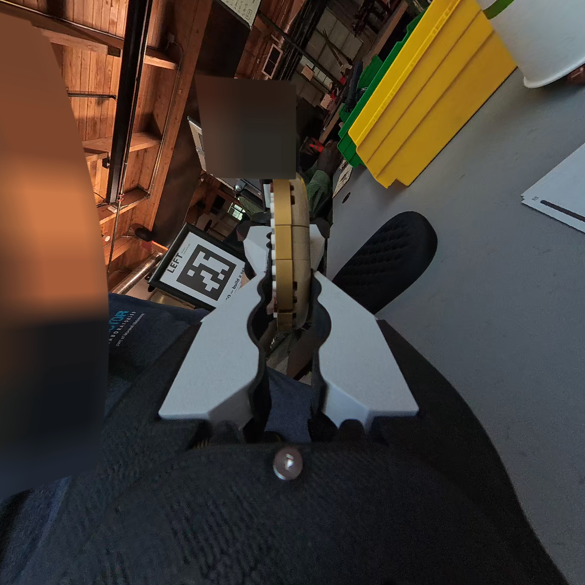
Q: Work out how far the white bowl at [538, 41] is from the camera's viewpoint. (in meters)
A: approximately 0.190 m
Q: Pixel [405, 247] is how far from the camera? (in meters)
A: approximately 0.266 m
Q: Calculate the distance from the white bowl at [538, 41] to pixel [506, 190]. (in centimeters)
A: approximately 10.9 cm
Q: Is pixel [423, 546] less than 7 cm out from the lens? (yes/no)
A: yes
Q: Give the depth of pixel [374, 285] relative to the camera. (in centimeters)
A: approximately 28.4 cm
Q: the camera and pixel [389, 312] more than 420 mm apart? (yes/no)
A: no
